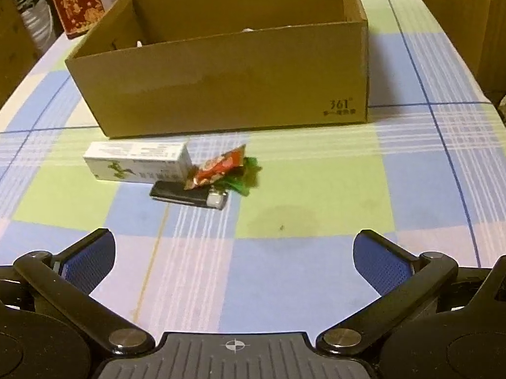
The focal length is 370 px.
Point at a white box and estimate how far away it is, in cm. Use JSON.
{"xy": [147, 162], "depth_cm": 38.4}
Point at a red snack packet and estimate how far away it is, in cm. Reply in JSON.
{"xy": [217, 167], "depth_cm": 36.8}
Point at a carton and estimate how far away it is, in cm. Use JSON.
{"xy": [266, 43], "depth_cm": 34.5}
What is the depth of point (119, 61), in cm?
38.0
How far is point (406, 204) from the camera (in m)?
0.320
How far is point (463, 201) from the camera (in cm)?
30.4
